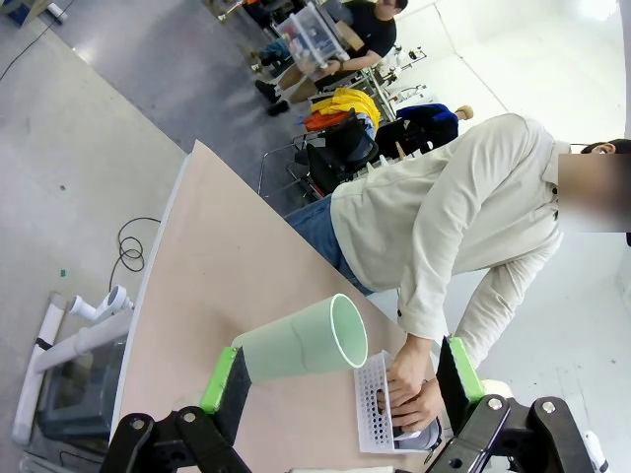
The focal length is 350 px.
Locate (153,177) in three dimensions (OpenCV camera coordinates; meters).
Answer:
(-0.815, -0.368, 1.556)

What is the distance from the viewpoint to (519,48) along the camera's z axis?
4230 mm

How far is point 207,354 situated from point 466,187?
0.538m

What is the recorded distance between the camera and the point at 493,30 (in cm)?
476.9

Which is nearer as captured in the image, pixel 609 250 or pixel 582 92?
pixel 609 250

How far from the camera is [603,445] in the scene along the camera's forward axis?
2.416m

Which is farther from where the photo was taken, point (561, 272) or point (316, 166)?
point (561, 272)

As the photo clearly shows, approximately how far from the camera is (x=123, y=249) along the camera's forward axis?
1.284 m

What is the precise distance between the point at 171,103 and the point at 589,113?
4428 millimetres

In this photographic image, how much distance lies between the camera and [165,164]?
1665mm

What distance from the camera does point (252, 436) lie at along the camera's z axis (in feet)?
1.358

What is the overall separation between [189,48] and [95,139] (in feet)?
4.543

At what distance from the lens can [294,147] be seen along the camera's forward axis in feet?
10.485

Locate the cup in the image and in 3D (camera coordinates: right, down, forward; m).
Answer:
(301,340), at (-0.024, 0.095, 0.385)

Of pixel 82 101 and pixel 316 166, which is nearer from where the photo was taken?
pixel 82 101

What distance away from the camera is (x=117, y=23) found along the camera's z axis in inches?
62.71

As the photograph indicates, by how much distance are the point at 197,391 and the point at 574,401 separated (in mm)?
3896

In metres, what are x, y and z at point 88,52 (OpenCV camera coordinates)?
(-1.217, -1.047, 1.351)
